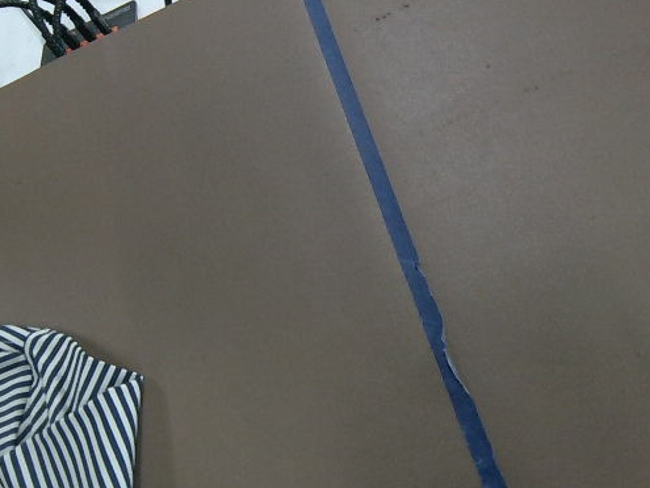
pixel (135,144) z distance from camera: 37.6 centimeters
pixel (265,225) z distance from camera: 33.8 centimeters
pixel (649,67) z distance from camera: 30.9 centimeters
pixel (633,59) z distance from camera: 31.3 centimeters
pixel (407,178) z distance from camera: 32.5 centimeters
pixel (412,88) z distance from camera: 33.9 centimeters
